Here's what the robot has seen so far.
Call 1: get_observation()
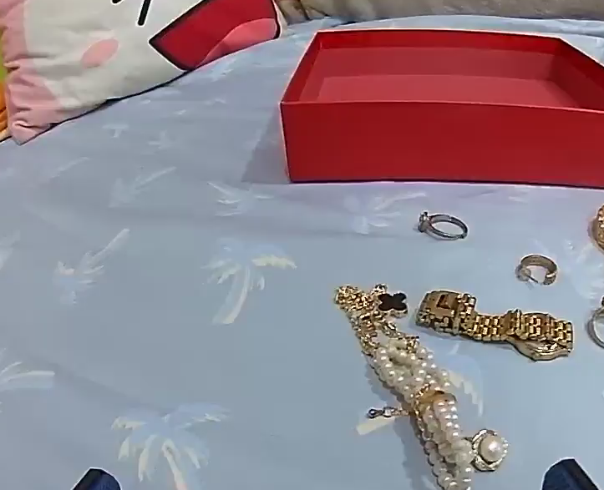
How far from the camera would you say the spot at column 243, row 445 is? 15.5 centimetres
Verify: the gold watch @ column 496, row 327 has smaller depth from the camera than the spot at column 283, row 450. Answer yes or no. no
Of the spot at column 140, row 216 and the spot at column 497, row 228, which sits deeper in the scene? the spot at column 140, row 216
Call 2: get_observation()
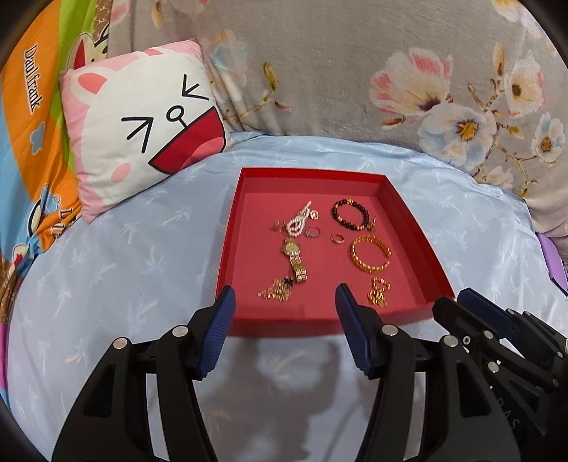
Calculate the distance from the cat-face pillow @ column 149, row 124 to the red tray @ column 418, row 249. 47.0 centimetres
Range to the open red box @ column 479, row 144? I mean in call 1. 27.5 centimetres
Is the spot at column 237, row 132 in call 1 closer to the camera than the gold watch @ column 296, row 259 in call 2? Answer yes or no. no
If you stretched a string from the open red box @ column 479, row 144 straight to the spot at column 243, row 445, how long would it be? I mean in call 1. 20.9 centimetres
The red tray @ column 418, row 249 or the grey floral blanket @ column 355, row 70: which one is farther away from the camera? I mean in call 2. the grey floral blanket
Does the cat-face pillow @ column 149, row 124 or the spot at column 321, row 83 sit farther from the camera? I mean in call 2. the spot at column 321, row 83
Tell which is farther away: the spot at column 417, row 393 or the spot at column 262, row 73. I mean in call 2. the spot at column 262, row 73
